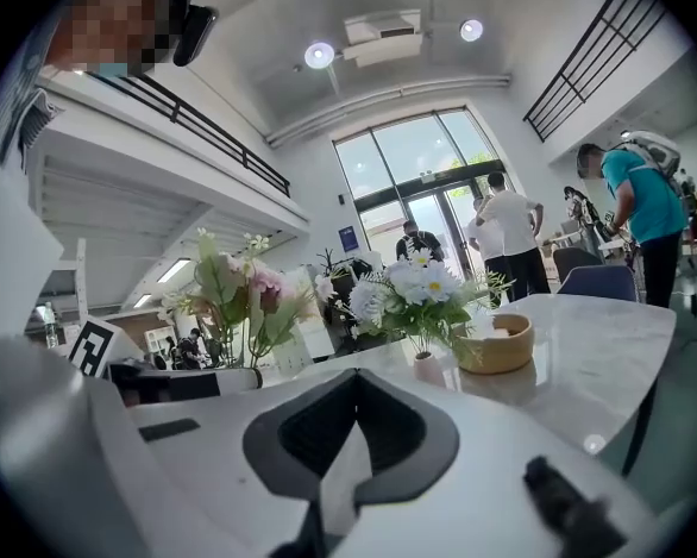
The segment joining the point at (375, 157) and the bowl @ (498, 344) has a length of 4.6 meters.
Measured from the camera, the bowl @ (498, 344) is 0.3 meters away.
The camera sees the point at (469, 131) at a depth of 3.2 meters.
